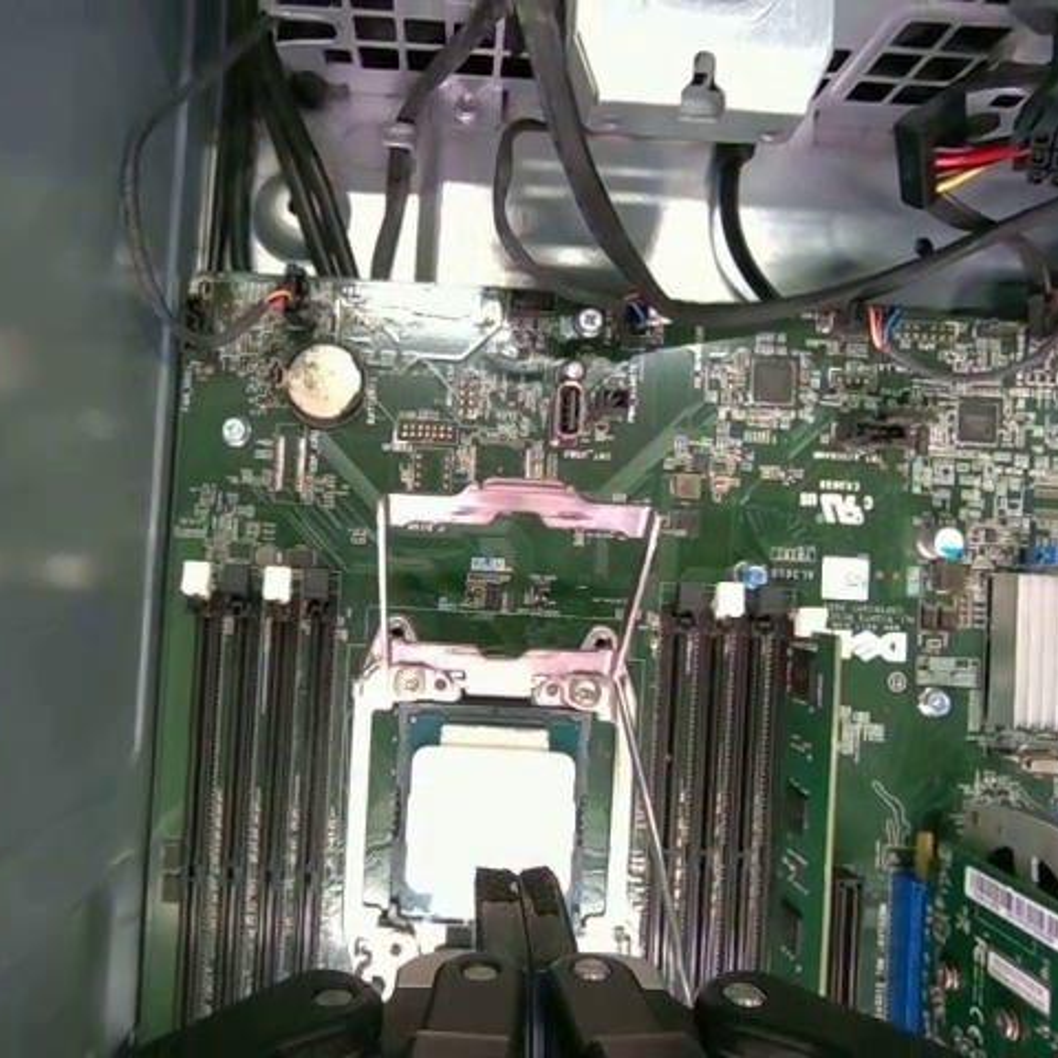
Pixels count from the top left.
I'm curious, is the round coin battery at 327,382 narrower than 0.03 m?
Answer:
yes
What 3D move in camera directions (left/right, up/down, forward/back) takes the cpu cover at 514,503 to the position of the round coin battery at 327,382? Use metres.
Answer:
left 0.050; up 0.032; back 0.004
